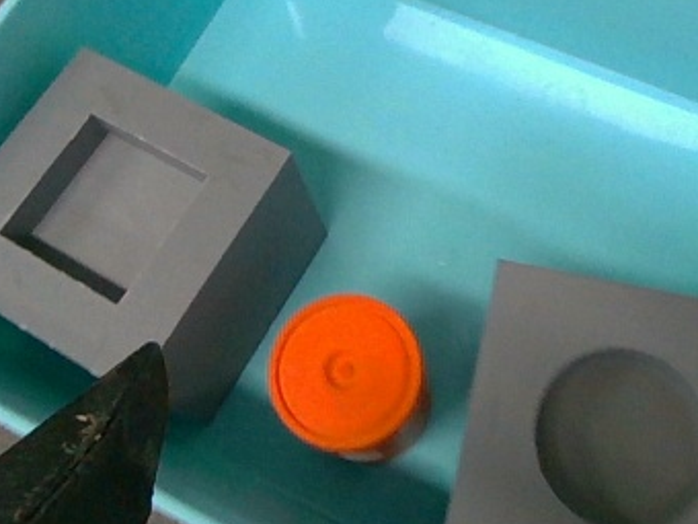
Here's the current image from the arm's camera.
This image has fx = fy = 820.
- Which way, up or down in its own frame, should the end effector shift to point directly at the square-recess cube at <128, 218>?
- Down
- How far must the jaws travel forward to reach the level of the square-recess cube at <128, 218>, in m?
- About 0.157 meters
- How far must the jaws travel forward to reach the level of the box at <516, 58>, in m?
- About 0.274 meters
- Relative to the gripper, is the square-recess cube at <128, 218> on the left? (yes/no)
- Yes
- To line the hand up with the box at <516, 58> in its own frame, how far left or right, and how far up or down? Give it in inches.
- 1.4 inches right, 2.7 inches down
